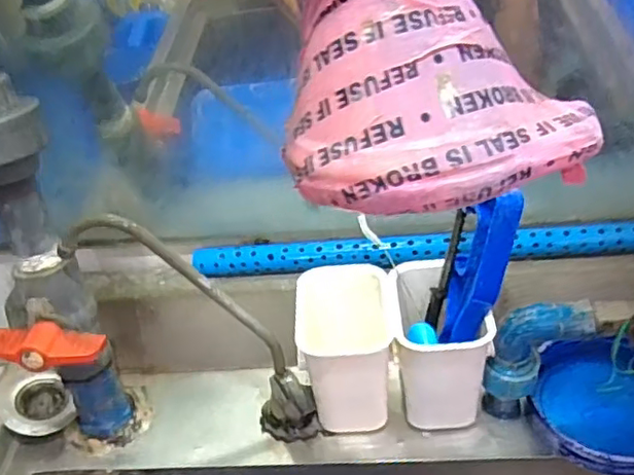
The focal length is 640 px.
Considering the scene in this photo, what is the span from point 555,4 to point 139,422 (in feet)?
2.92

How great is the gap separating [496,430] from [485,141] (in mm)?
445

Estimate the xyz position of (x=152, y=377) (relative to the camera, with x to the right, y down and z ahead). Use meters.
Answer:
(-0.153, 0.131, 0.593)

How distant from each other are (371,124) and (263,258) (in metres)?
0.45

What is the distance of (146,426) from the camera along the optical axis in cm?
55.2

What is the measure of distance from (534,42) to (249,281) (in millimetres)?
683

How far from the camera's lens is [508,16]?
99.5 cm

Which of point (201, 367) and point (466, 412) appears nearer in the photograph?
point (466, 412)

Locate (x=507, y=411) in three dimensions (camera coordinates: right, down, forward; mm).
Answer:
(155, 142, 518)

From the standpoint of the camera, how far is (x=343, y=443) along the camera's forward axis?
51.5 cm

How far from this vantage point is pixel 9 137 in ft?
1.36

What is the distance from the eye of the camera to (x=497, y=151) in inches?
4.83

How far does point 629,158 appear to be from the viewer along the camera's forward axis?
0.63 metres

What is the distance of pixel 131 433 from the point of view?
544mm

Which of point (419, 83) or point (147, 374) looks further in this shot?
point (147, 374)

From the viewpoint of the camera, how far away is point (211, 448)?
1.743 ft

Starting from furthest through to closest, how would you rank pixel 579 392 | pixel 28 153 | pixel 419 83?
pixel 579 392, pixel 28 153, pixel 419 83

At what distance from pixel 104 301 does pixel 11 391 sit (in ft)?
0.36

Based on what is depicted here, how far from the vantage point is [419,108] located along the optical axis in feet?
0.40

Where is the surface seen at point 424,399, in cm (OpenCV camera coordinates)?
(8.5, 12.8, 50.4)

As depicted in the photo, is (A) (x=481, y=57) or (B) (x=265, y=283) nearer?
(A) (x=481, y=57)

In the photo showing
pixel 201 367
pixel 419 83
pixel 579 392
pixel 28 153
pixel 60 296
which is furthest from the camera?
pixel 201 367

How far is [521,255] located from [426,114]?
46.1cm
